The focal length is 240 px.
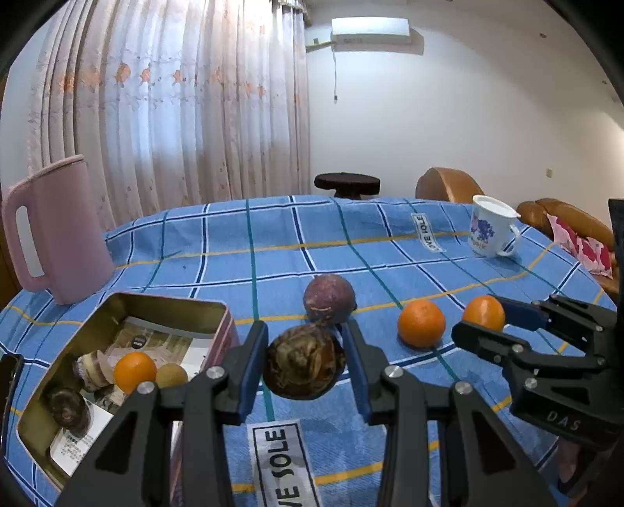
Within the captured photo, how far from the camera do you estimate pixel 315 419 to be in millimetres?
143

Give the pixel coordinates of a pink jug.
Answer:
(59, 230)

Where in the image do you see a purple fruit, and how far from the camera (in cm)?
(330,298), 20.8 cm

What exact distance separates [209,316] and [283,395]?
11.9cm

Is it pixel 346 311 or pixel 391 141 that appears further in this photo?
pixel 391 141

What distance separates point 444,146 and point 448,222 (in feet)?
7.31

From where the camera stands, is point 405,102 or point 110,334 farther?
point 405,102

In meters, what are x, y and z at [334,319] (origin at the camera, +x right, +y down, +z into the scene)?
(0.027, 0.048, 0.214)

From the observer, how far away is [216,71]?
945mm

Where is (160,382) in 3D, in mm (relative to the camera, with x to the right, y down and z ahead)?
(-109, 87, 140)

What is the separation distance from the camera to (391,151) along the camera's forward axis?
2.17 metres

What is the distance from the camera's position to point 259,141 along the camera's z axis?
5.259ft

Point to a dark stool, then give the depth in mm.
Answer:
(346, 183), 1940 mm

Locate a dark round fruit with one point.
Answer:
[67,406]

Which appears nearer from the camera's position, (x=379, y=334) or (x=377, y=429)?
(x=377, y=429)

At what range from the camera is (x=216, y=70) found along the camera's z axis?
942 mm

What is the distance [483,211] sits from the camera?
328mm

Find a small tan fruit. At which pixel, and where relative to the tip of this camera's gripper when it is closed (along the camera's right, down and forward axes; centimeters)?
(172,375), offset (-10.0, 4.7, 1.6)

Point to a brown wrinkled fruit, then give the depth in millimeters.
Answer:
(302, 365), 102 millimeters

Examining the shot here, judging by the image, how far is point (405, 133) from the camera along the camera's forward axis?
2.02 m

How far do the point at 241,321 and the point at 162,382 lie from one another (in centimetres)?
10.5

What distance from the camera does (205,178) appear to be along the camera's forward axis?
4.077 feet

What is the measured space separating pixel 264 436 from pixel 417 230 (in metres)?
0.40
